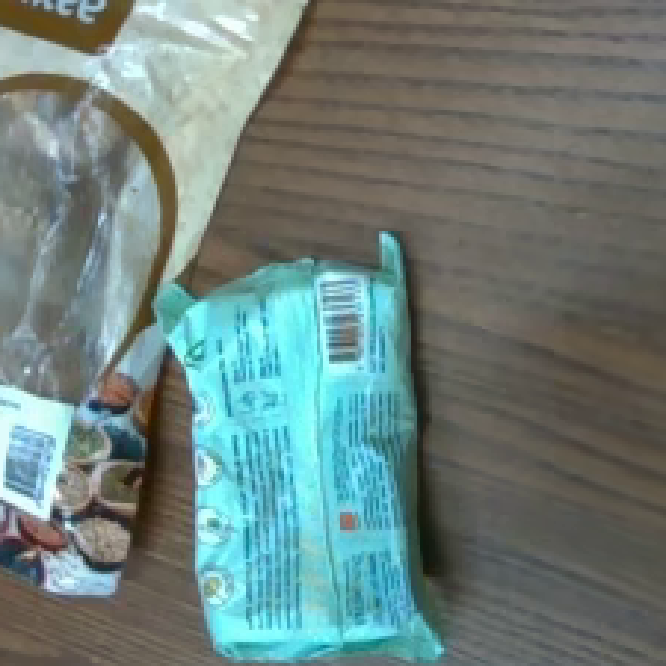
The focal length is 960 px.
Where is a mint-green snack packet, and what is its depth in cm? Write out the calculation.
Pixel: (288, 344)
Edges: (277, 268), (323, 656)
Span in the image = √((323 − 277)² + (656 − 268)²) = 391 px
True span ≈ 11.7 cm
Distance = focal length × true span / span in the image = 960 × 11.7 / 391 = 28.7 cm
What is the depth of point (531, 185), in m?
0.277
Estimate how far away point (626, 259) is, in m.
0.273
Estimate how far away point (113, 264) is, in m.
0.295
